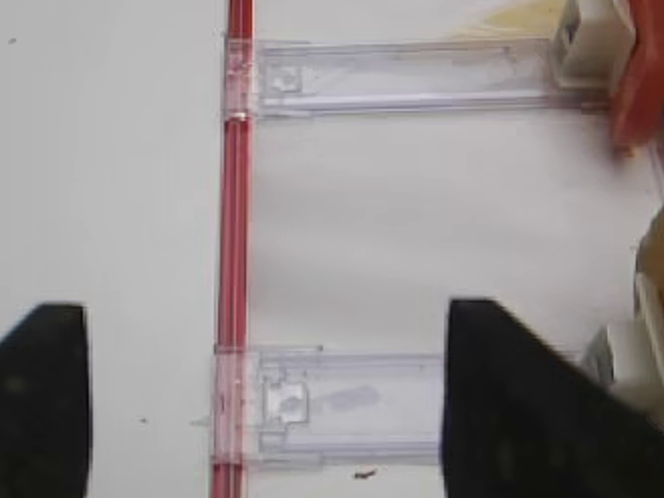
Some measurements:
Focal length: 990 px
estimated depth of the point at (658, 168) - 38.2 centimeters
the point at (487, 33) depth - 41.3 centimeters
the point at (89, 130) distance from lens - 39.2 centimeters
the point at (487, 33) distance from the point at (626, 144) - 8.2 centimeters
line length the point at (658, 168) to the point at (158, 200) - 19.0 centimeters
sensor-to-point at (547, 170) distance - 38.2 centimeters
